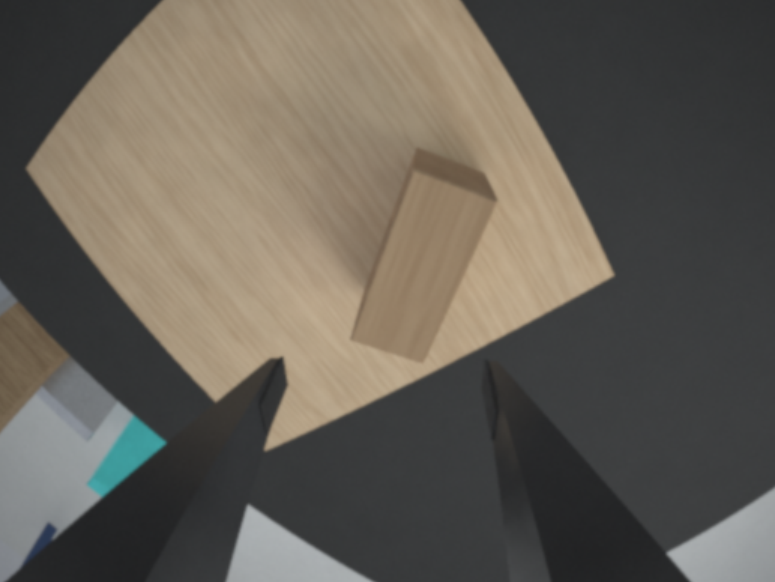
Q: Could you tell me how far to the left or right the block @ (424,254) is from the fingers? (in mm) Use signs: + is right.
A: +12
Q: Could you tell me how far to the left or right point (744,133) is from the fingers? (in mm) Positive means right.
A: +218
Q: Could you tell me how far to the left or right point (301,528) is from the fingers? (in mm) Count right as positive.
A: -104
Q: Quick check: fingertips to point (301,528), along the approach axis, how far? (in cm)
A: 17.9
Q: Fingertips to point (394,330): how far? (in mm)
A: 111
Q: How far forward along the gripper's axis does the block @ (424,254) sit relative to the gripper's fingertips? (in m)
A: 0.100
